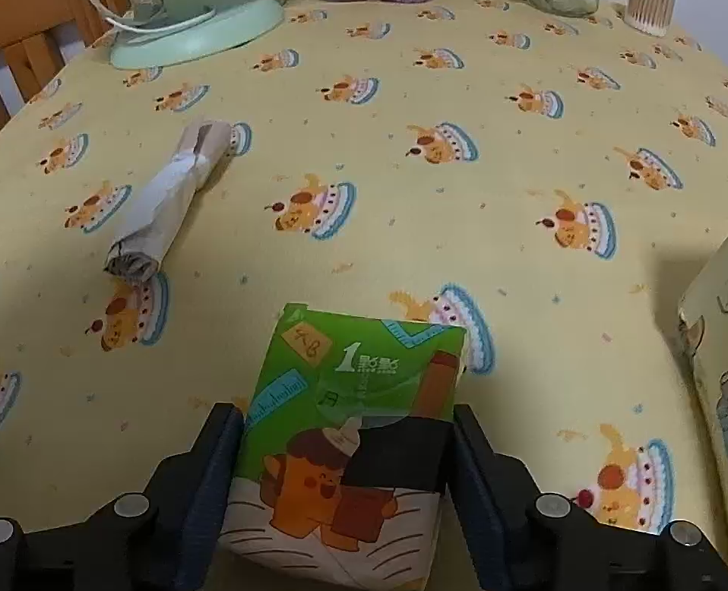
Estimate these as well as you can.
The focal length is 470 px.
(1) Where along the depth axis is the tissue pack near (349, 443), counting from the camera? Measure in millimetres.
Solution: 106 mm, roughly.
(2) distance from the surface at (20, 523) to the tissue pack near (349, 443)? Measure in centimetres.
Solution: Approximately 11.8 cm.
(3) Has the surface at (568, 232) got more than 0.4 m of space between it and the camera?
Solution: No.
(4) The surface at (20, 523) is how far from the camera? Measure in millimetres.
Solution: Roughly 111 mm.
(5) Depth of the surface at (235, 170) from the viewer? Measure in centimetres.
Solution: I'd say 22.1 cm.
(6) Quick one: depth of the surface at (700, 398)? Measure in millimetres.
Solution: The camera is 129 mm from the surface at (700, 398).
